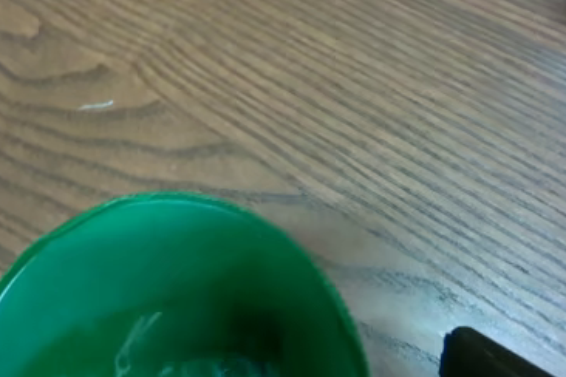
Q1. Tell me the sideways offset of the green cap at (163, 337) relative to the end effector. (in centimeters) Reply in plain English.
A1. The side offset from the fingertips to the green cap at (163, 337) works out to 1.1 cm to the left.

